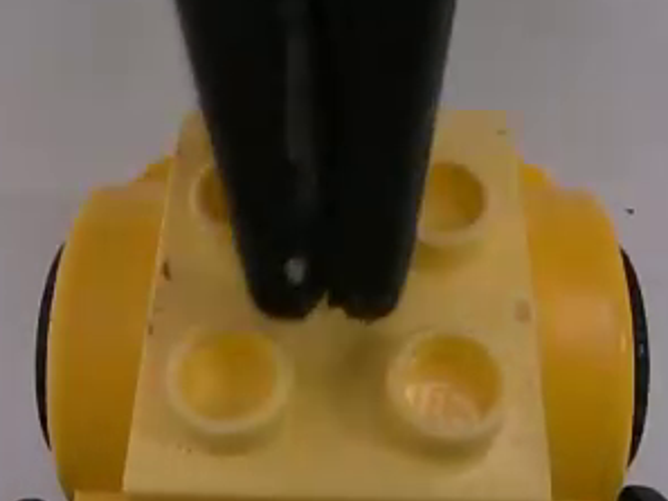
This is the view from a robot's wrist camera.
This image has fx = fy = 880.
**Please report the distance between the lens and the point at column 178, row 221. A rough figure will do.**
approx. 0.08 meters

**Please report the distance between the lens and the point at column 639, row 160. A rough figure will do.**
approx. 0.13 meters

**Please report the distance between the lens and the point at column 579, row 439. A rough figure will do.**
approx. 0.09 meters

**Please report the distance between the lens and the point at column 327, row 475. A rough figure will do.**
approx. 0.07 meters

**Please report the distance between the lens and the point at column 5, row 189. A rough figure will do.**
approx. 0.13 meters

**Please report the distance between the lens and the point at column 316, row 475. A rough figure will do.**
approx. 0.07 meters

